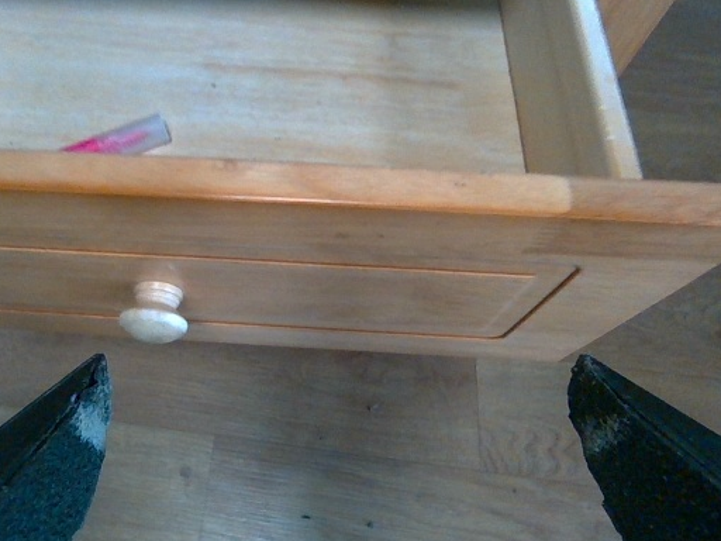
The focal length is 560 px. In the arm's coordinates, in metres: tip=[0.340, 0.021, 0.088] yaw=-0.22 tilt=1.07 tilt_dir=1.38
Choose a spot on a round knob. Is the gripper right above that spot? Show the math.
Round knob: at (154, 317)
Spot straight below the gripper: (307, 538)
Error right in the picture ≈ -0.057 m
Error up in the picture ≈ 0.048 m
Picture right, in the arm's axes = (cos(yaw), sin(yaw)) = (cos(-0.22), sin(-0.22)) = (0.976, -0.218)
Picture up, in the arm's axes = (-sin(yaw), cos(yaw)) = (0.218, 0.976)
Move = error right × picture right + error up × picture up = -0.057 × (0.976, -0.218) + 0.048 × (0.218, 0.976) = (-0.045, 0.059) m
Target = tip + move = (0.340, 0.021) + (-0.045, 0.059) = (0.295, 0.080) m
Length of the move = √((-0.045)² + 0.059²) = 0.074 m
Lined up (within 0.02 m)? 0.074 ≥ 0.02, so no
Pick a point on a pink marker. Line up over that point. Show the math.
Pink marker: at (117, 138)
Spot straight below the gripper: (307, 538)
Error right in the picture ≈ -0.097 m
Error up in the picture ≈ 0.157 m
Picture right, in the arm's axes = (cos(yaw), sin(yaw)) = (cos(-0.22), sin(-0.22)) = (0.976, -0.218)
Picture up, in the arm's axes = (-sin(yaw), cos(yaw)) = (0.218, 0.976)
Move = error right × picture right + error up × picture up = -0.097 × (0.976, -0.218) + 0.157 × (0.218, 0.976) = (-0.060, 0.174) m
Target = tip + move = (0.340, 0.021) + (-0.060, 0.174) = (0.280, 0.195) m
Length of the move = √((-0.060)² + 0.174²) = 0.184 m
Lined up before the move (within 0.02 m)? 0.184 ≥ 0.02, so no
